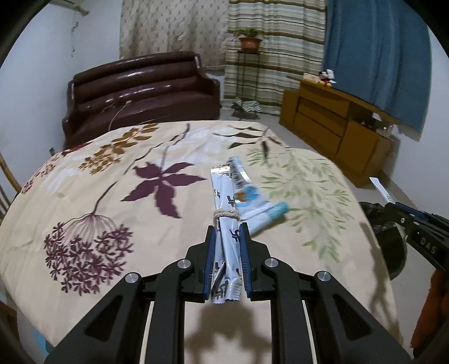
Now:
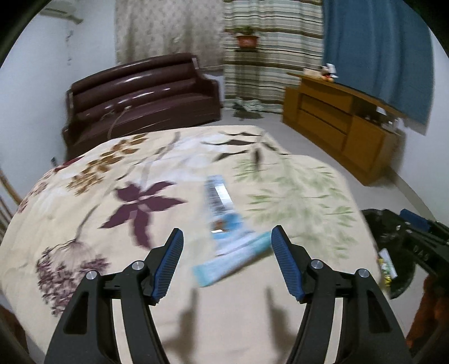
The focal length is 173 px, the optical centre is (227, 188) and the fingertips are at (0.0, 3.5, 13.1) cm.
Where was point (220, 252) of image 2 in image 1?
[243, 217]
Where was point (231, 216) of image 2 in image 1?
[251, 189]
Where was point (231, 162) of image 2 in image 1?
[244, 150]
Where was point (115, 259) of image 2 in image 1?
[139, 228]
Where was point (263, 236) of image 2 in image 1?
[278, 204]
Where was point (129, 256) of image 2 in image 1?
[154, 224]
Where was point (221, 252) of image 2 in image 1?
[243, 217]
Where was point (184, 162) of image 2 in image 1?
[200, 147]
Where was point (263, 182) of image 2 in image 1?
[272, 167]
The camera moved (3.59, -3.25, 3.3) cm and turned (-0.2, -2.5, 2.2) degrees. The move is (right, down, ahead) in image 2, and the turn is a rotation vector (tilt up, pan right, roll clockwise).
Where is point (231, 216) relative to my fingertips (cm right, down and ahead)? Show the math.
Same point in image 1: (251, 189)
Lens distortion: small
With the camera's turn undone = (251, 189) rotated by (0.2, 2.5, -2.2) degrees = (259, 187)
Disparity in y = 187 − 216 = -29 px
Pixels from centre = 187 − 188 = -1 px
Depth = (focal length × move down − pixels from centre × move ahead) ÷ disparity = (173 × (-3.25) − (-1) × 3.3) ÷ (-29) = (-562.25 − (-3.3)) ÷ (-29) = -558.95 ÷ (-29) = 19.3 cm
Right of the camera = (x − centre x) × depth ÷ focal length = (231 − 227) × 19.3 ÷ 173 = 0.4 cm
Down from the camera = (y − centre y) × depth ÷ focal length = (216 − 188) × 19.3 ÷ 173 = 3.1 cm
Offset = (right, down, depth) − fingertips = (0.4, 3.1, 19.3) − (0.0, 3.5, 13.1) = (0.4, -0.4, 6.2) cm
Between the fingers? no
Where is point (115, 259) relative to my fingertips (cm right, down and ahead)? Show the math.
Same point in image 1: (139, 228)
Lens distortion: too large to triangulate
Depth by eye ≈ 16.1 cm
Right of the camera ≈ -13.3 cm
Down from the camera ≈ 8.5 cm
Offset = (right, down, depth) − fingertips = (-13.3, 8.5, 16.1) − (0.0, 3.5, 13.1) = (-13.3, 5.0, 3.0) cm
Between the fingers? no
